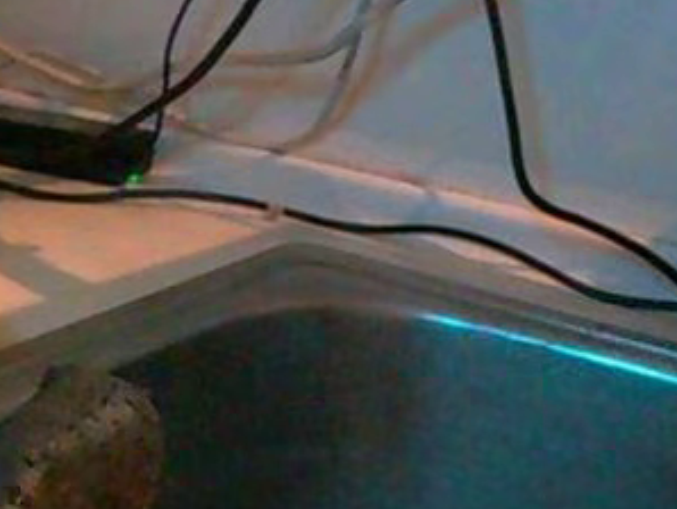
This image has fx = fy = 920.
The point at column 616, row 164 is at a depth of 514 millimeters.
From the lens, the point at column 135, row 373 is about 396 millimeters away.
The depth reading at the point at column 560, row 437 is 465 millimeters.
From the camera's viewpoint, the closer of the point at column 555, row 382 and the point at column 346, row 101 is the point at column 555, row 382.
